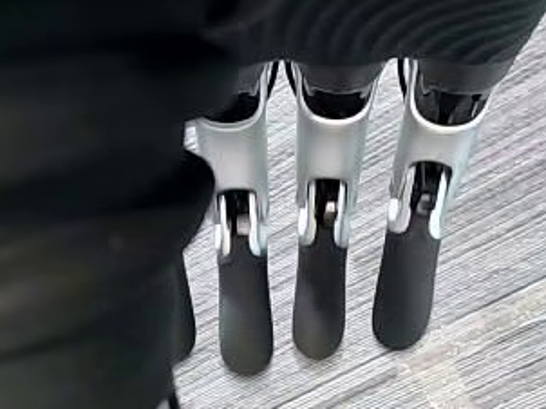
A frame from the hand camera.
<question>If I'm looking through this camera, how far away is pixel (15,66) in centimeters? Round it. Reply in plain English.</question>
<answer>About 4 centimeters from the camera.</answer>
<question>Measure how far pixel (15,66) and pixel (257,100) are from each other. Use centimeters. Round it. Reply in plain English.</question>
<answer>Just about 8 centimeters.</answer>
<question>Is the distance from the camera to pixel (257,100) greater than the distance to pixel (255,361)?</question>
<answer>No.</answer>
